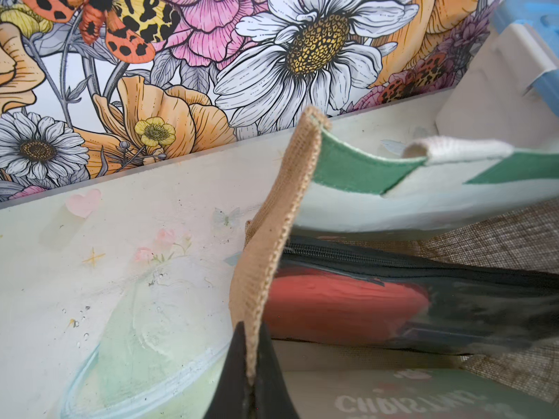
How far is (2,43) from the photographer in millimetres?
213

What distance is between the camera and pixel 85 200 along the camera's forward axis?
1.125 feet

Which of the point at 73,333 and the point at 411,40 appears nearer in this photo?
the point at 73,333

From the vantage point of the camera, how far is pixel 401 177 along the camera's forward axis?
114mm

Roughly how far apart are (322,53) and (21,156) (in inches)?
19.02

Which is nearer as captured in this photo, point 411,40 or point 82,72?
point 82,72

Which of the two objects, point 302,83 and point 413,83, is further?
point 413,83

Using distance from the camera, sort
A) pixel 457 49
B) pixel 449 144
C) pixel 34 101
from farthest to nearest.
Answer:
pixel 457 49 → pixel 34 101 → pixel 449 144

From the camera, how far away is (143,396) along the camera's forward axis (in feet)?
0.814

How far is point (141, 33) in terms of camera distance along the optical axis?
26.1cm

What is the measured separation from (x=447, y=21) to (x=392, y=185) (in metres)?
0.486

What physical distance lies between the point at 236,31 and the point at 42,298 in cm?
41.7

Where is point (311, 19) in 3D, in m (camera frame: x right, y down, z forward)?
(0.043, -0.251, 0.331)

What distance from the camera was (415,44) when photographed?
44.0cm

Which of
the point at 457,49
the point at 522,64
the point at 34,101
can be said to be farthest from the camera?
the point at 457,49

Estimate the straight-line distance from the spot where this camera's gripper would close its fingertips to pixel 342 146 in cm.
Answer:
7.9

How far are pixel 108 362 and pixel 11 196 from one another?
32.3 centimetres

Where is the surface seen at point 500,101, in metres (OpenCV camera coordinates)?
(0.311, -0.144, 0.368)

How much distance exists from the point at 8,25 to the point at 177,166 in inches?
9.22

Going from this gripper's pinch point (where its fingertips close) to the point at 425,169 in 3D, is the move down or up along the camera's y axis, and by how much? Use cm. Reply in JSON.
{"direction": "up", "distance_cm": 6.5}

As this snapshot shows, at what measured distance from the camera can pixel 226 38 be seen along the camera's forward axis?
305mm

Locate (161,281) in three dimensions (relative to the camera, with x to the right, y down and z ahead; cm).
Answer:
(-16.0, 9.1, 30.4)

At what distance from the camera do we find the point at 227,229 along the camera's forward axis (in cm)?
35.0

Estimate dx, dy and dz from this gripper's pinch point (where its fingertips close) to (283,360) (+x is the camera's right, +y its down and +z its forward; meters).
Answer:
(0.013, 0.114, 0.181)

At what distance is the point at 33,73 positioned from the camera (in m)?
0.243

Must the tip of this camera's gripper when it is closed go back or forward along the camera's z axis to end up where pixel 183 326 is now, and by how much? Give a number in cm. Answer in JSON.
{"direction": "forward", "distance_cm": 18.7}

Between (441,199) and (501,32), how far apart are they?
0.379 m
